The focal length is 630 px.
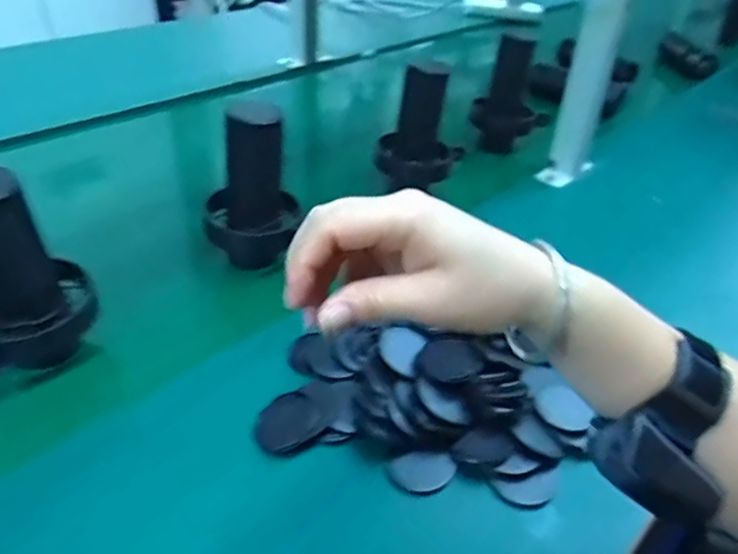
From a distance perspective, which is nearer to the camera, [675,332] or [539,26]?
[675,332]

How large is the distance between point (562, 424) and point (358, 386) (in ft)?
0.536

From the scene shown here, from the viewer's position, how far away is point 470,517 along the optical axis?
17.88 inches

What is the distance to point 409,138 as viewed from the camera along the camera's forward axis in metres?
0.762

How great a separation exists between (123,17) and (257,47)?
1.024 meters

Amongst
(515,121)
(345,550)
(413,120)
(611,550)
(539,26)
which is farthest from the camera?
(539,26)

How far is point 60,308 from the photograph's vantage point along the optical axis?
528mm

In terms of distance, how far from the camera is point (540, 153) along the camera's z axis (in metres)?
0.936

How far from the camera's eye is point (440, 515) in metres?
0.462

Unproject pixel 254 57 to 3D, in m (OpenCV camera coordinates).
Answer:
(-0.226, -0.437, 1.266)

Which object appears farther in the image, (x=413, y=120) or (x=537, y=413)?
(x=413, y=120)

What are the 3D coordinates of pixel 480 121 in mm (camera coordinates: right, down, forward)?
(169, -235, 937)

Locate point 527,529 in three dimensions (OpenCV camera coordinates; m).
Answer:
(0.113, 0.179, 0.438)

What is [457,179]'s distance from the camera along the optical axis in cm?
101.9

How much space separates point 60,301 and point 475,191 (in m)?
0.678

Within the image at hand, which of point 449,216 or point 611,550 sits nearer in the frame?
point 449,216

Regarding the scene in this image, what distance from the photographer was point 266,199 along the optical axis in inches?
25.27

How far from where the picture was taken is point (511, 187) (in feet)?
3.323

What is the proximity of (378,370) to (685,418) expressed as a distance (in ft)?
0.795

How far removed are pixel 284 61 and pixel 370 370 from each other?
831 mm

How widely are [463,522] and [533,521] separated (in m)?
0.051

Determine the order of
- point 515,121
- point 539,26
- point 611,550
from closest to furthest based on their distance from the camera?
point 611,550 → point 515,121 → point 539,26

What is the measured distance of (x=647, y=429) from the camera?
0.292 m
